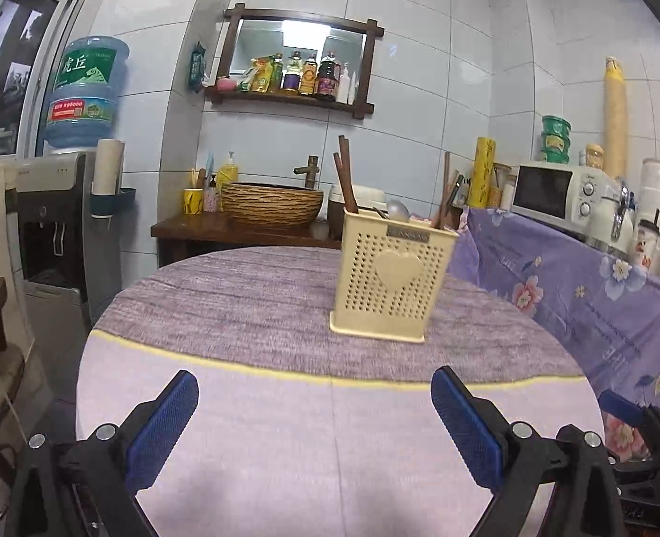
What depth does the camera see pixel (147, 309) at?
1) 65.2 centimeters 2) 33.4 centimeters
2) 33.4 centimeters

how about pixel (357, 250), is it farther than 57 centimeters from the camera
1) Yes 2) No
2) No

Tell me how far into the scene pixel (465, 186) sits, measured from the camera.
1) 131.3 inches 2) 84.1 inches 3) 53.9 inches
3) 53.9 inches

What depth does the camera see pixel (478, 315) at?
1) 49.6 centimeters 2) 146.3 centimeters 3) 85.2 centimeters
1) 49.6 centimeters

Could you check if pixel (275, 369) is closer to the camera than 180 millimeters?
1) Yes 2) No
2) No

